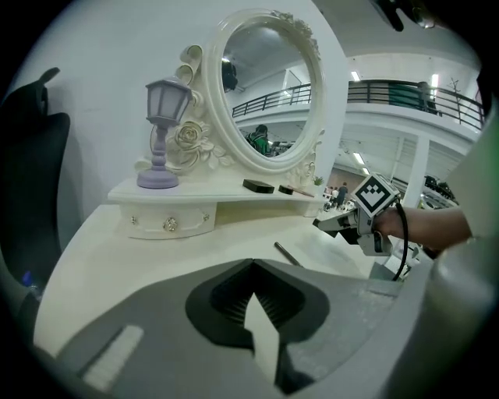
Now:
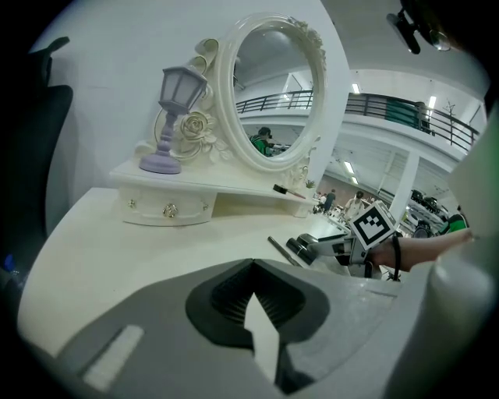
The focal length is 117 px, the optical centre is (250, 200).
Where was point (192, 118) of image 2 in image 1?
[185, 128]
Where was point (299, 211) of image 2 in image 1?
[308, 211]
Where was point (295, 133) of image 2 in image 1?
[299, 129]
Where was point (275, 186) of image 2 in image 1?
[280, 187]
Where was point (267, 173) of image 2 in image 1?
[271, 174]
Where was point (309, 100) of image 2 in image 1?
[309, 93]
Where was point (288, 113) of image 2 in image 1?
[291, 109]
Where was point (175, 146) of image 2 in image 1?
[172, 158]
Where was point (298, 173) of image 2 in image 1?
[304, 170]
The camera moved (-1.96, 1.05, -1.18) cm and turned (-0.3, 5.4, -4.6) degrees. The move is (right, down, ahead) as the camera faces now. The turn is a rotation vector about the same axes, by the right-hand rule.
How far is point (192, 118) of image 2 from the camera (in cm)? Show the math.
Same point in image 1: (185, 128)
Lens distortion: too large to triangulate
Depth ~ 21.1 cm
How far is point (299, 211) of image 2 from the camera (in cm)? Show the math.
Same point in image 1: (308, 211)
Lens distortion: small
Without the rotation = (308, 211) rotated by (0.3, -5.4, 4.6) degrees = (294, 214)
Shift in x = 294 - 299 = -5 px, too small to triangulate
Depth ~ 49.8 cm
